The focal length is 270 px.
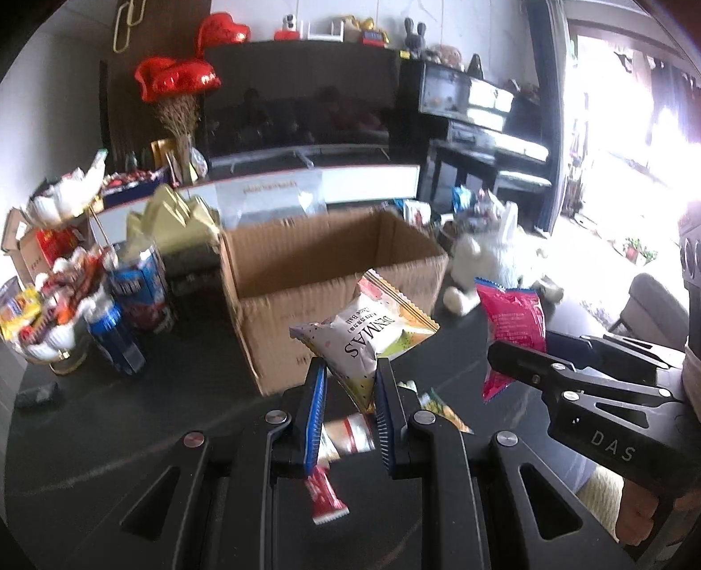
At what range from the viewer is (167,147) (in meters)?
1.14

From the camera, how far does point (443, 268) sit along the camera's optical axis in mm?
296

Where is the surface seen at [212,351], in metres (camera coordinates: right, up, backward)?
(-0.199, -0.094, -0.350)

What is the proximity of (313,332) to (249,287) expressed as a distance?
0.934 ft

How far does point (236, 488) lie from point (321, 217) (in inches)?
13.44

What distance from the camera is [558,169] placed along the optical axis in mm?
1560

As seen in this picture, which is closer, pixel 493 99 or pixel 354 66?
pixel 354 66

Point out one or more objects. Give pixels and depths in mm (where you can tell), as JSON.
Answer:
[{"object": "pale wrapper", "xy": [348, 435], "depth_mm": 261}, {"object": "red bar", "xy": [326, 497], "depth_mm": 198}, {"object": "single open cardboard box", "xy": [308, 279]}]

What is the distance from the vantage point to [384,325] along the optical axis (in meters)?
0.12

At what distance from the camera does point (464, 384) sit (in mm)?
327

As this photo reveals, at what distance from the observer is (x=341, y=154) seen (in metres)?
1.61

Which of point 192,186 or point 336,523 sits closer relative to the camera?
point 336,523

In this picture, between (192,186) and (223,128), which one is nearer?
(192,186)

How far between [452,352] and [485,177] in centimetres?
163.6

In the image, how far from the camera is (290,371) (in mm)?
291

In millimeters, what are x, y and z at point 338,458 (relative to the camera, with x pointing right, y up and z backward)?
(-12, -178, -240)

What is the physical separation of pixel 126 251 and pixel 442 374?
54.7cm

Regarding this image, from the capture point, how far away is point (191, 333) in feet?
1.22
